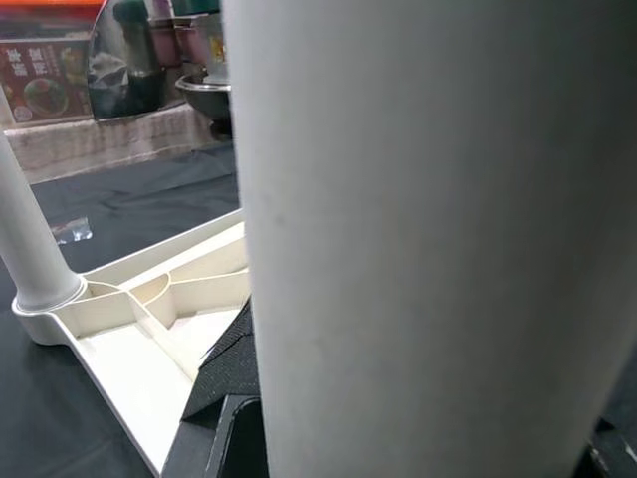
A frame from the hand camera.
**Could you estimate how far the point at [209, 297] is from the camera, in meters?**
0.346 meters or so.

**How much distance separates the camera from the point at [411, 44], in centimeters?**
3.7 centimeters or so.

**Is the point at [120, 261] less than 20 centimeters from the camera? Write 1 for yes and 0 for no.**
0

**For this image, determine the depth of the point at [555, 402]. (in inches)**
Roughly 2.1 inches.

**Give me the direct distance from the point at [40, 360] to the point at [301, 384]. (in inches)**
My estimate is 13.7 inches.

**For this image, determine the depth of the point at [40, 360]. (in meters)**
Looks like 0.317 meters.

